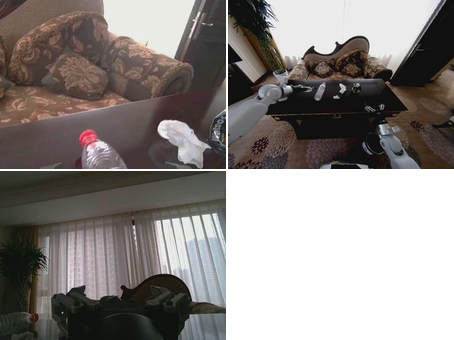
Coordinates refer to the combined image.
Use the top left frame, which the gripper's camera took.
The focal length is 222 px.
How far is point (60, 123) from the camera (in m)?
0.470
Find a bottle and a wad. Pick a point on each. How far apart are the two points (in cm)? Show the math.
Bottle: pixel (103, 165), depth ≈ 30.9 cm
Wad: pixel (180, 139), depth ≈ 45.3 cm
Gap across the image ≈ 16.0 cm
Depth gap = 45.3 − 30.9 = 14.4 cm
Total distance = √(gap across the image² + depth gap²) = √(16.0² + 14.4²) = 21.5 cm
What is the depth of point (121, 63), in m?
1.535
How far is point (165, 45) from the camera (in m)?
2.323
